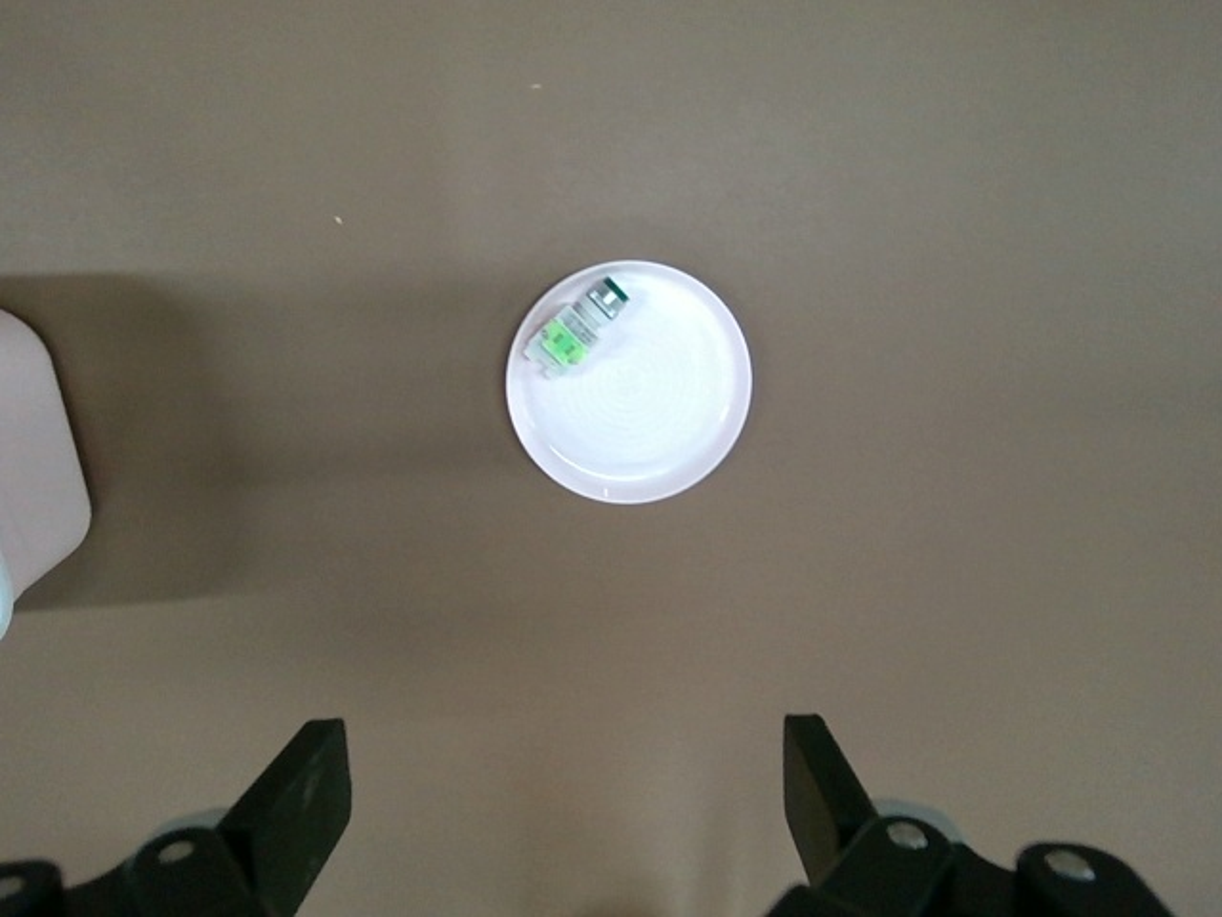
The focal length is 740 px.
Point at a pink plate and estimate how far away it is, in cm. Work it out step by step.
Position in the image: (659, 411)
Edges: (543, 468), (717, 294)
Span in pixels = sqrt((717 - 543)^2 + (468 - 294)^2) = 246 px
True span: about 18.7 cm
Depth = focal length * true span / span in pixels = 740 * 18.7 / 246 = 56.3 cm
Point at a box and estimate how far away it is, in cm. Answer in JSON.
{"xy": [35, 459], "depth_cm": 49.6}
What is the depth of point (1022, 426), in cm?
60.3
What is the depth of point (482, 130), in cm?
51.5
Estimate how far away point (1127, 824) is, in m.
0.730
